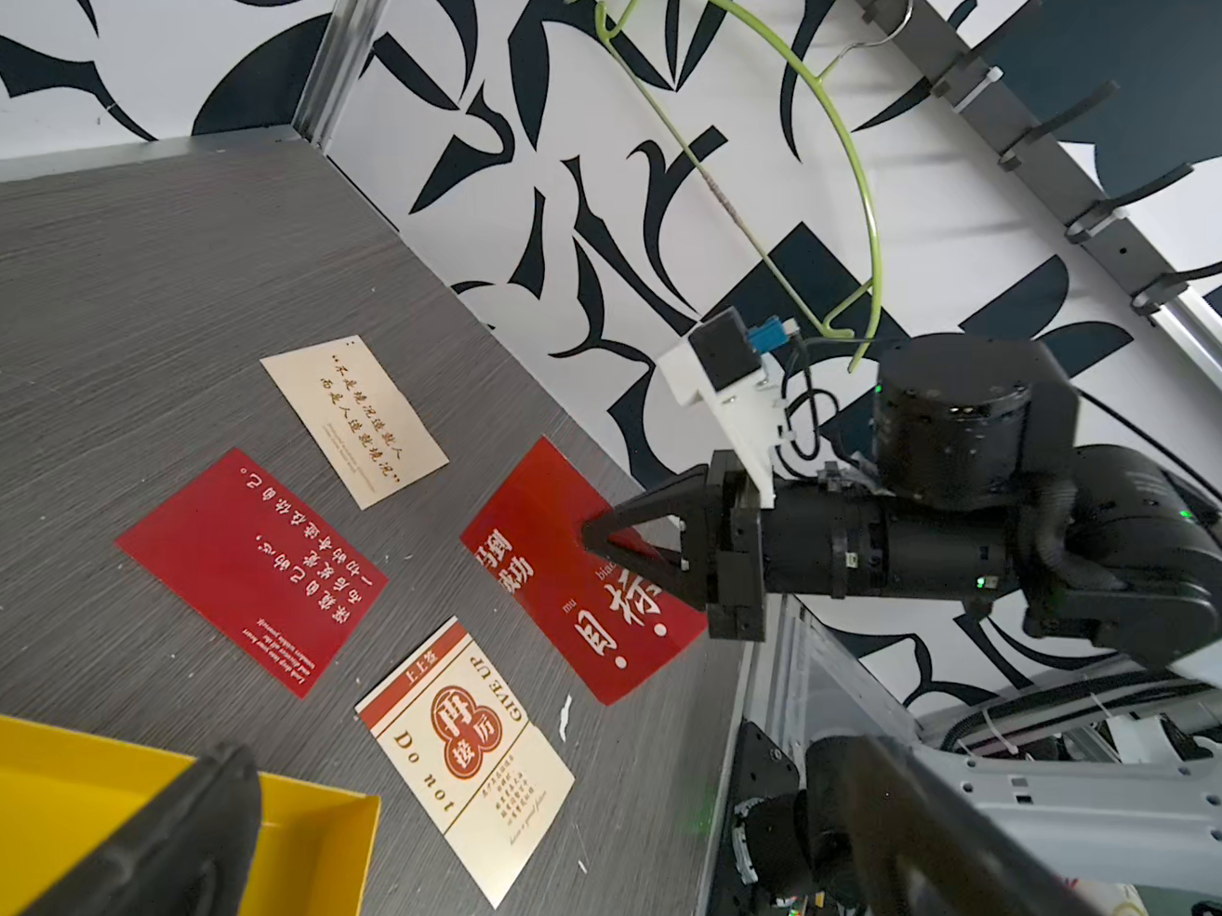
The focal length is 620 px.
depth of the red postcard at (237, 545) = 41.0 cm
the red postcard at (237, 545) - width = 9.6 cm
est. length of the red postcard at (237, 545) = 14.2 cm
